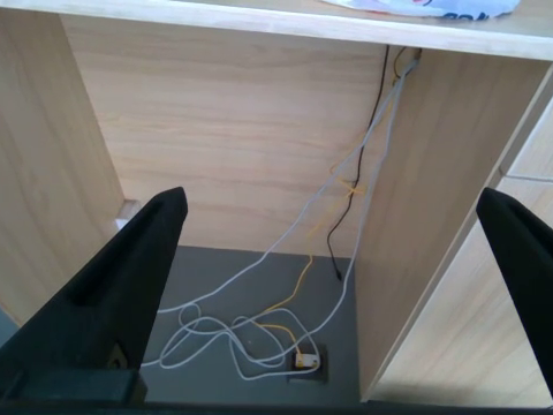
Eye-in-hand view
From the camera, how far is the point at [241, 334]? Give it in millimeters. 1014 millimeters
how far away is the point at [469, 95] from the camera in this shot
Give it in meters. 0.47 meters
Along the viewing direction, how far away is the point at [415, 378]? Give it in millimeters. 786 millimeters
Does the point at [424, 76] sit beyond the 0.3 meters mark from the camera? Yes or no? yes
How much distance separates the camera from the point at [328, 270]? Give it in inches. 45 inches
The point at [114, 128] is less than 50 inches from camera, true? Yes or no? yes
